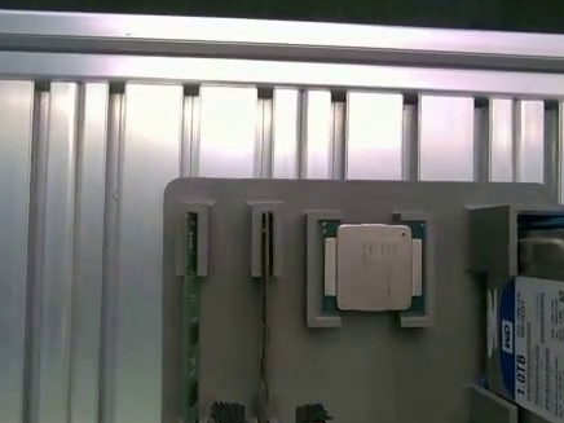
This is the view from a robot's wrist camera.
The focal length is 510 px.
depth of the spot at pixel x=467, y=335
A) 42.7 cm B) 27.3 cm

B

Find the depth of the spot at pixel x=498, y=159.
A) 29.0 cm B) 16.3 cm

A

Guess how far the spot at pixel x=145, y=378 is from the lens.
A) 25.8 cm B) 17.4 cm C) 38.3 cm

A

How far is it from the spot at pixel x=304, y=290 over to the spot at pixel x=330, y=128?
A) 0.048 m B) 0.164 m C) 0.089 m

C

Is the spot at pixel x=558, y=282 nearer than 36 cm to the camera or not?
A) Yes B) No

A

